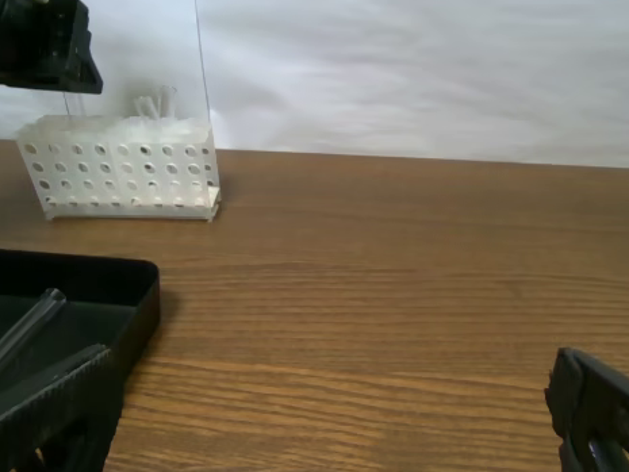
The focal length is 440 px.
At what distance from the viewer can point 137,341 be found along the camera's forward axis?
0.996 feet

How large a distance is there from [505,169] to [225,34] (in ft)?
1.327

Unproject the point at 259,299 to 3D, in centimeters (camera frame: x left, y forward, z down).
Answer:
(4.6, 37.0, 5.3)

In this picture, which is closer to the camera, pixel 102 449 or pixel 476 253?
pixel 102 449

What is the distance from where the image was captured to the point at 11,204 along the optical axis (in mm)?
509

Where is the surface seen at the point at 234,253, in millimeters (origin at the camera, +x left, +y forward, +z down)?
(76, 427, 17)

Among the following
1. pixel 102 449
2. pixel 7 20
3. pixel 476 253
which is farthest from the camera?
pixel 476 253

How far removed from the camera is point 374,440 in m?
0.264

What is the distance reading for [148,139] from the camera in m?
0.445

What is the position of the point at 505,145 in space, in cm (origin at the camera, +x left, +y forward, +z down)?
(-26.2, 59.7, -12.4)

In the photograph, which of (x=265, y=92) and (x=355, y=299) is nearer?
(x=355, y=299)

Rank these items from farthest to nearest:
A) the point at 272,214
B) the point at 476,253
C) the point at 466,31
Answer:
1. the point at 466,31
2. the point at 272,214
3. the point at 476,253

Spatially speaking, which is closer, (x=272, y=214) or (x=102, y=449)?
(x=102, y=449)

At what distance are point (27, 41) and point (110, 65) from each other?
25.4 cm

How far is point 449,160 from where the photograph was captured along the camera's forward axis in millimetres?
610

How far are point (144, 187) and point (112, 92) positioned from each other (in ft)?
0.751

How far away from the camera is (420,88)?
56.8cm

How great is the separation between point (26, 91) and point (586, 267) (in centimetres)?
73.1

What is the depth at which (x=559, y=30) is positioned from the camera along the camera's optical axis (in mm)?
509

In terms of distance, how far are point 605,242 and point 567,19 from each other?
0.875 feet

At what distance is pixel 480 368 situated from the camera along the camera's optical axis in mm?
308

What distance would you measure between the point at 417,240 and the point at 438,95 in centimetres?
23.3

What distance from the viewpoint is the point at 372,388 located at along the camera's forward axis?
0.295m
